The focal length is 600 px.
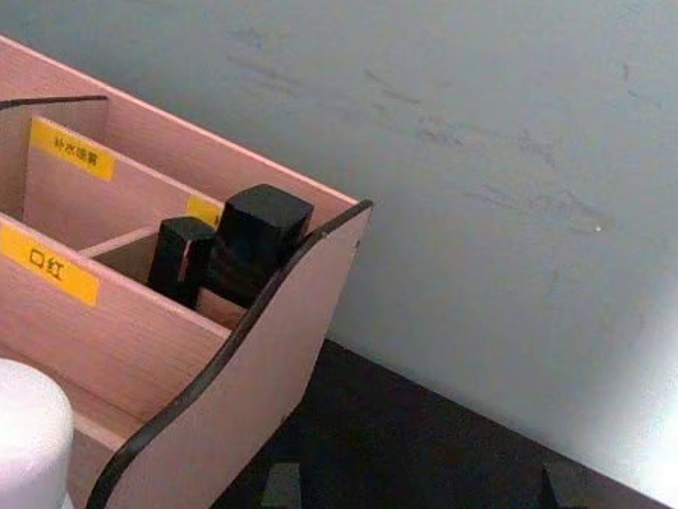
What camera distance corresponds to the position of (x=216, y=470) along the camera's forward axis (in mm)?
266

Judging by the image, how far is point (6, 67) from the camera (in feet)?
1.236

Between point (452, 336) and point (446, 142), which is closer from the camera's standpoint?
point (446, 142)

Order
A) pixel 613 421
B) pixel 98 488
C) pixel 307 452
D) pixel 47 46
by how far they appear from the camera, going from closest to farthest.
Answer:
pixel 98 488 < pixel 307 452 < pixel 613 421 < pixel 47 46

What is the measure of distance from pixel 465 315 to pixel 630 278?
112 mm

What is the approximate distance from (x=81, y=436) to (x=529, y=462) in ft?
0.982

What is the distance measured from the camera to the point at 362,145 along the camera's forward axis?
41.1 centimetres

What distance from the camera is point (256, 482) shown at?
1.004 ft

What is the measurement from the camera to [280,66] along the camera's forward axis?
1.361 ft

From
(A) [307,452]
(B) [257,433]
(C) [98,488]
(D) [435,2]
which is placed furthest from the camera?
(D) [435,2]

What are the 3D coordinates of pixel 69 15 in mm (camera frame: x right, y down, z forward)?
(-194, -172, 462)

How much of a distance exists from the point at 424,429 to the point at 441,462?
30 mm

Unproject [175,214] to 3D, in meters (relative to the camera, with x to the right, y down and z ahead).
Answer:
(-0.077, -0.018, 0.295)

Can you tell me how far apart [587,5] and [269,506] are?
323mm

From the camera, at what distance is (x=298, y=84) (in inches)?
16.30

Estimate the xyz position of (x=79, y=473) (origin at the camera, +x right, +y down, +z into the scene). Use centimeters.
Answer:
(-8.3, 7.1, 19.5)

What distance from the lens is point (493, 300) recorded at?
40.9cm

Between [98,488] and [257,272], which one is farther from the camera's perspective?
[257,272]

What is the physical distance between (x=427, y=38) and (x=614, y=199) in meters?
0.153

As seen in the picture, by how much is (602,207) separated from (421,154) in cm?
12.1

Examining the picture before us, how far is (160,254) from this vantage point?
0.263m

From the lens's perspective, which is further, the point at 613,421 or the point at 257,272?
the point at 613,421

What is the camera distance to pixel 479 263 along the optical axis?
1.329 ft
